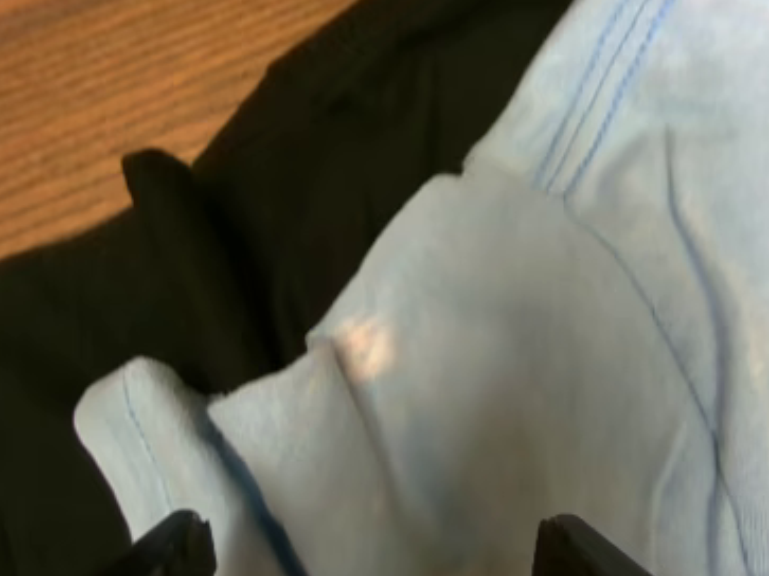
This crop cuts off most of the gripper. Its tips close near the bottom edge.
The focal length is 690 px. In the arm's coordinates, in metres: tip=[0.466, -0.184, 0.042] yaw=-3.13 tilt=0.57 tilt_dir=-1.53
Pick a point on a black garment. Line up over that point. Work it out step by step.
Black garment: pixel (195, 286)
Where the gripper would land: (374, 519)
Offset right in the image: about -0.034 m
Offset up in the image: about 0.040 m
Image right, in the arm's axes = (cos(yaw), sin(yaw)) = (cos(-3.13), sin(-3.13)) = (-1.000, -0.012)
Image up, in the arm's axes = (-sin(yaw), cos(yaw)) = (0.012, -1.000)
Move = offset right * image right + offset up * image up = -0.034 * (-1.000, -0.012) + 0.040 * (0.012, -1.000) = (0.034, -0.040) m
New position = tip + move = (0.466, -0.184) + (0.034, -0.040) = (0.500, -0.224) m
Length of the move = sqrt(0.034^2 + (-0.040)^2) = 0.052 m
Already lined up (within 0.02 m)? 0.052 >= 0.02, so no
